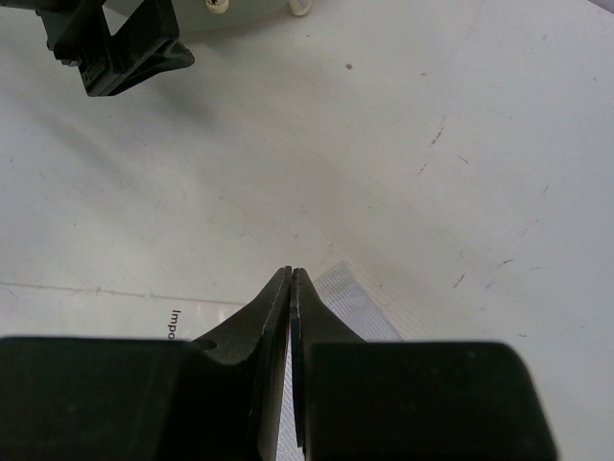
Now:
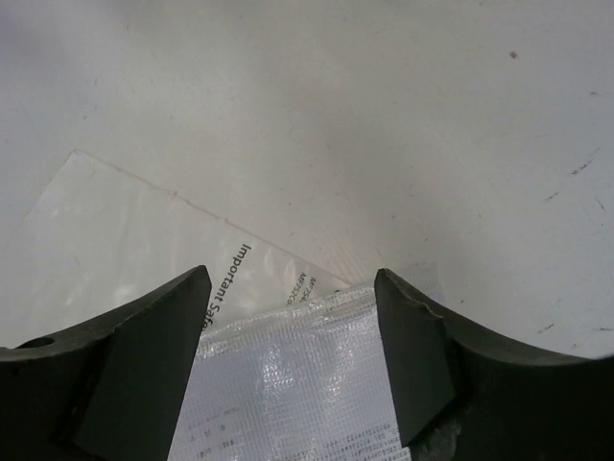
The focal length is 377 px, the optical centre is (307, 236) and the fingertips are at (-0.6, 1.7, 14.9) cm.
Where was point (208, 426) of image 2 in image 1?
out of view
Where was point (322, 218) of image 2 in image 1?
[236, 261]
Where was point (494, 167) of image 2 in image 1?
[367, 162]
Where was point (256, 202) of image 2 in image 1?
[173, 269]
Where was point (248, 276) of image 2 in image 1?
[187, 335]
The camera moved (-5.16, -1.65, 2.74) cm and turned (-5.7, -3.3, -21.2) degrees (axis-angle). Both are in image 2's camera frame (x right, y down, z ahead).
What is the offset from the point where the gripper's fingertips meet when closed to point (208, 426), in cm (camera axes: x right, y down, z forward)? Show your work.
Match in image 1: out of view, so can't triangulate
Depth ≈ 23.4 cm
Right of the camera = (x - centre x) * depth / focal length = (208 - 307) * 23.4 / 377 = -6.1 cm
Down from the camera = (y - centre y) * depth / focal length = (426 - 236) * 23.4 / 377 = 11.8 cm
Offset = (right, down, depth) - fingertips = (-6.1, 11.8, 23.4) - (-0.6, 1.7, 14.9) = (-5.5, 10.1, 8.5) cm
Is that point where the fingertips would close? no
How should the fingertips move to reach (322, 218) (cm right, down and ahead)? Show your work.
Match in image 1: (236, 261)
Lens distortion: small
Corrected for the turn = (236, 261) rotated by (5.7, 3.3, 21.2) degrees = (260, 201)
Shift in x = 260 - 322 = -62 px
Pixels from centre = 260 - 307 = -47 px
Depth = (focal length * move right - pixels from centre * move ahead) / shift = (377 * (-5.16) - (-47) * 2.74) / (-62) = (-1945.32 - (-128.78)) / (-62) = -1816.54 / (-62) = 29.3 cm
Right of the camera = (x - centre x) * depth / focal length = (322 - 307) * 29.3 / 377 = 1.2 cm
Down from the camera = (y - centre y) * depth / focal length = (218 - 236) * 29.3 / 377 = -1.4 cm
Offset = (right, down, depth) - fingertips = (1.2, -1.4, 29.3) - (-0.6, 1.7, 14.9) = (1.8, -3.1, 14.4) cm
Is that point where the fingertips would close? no
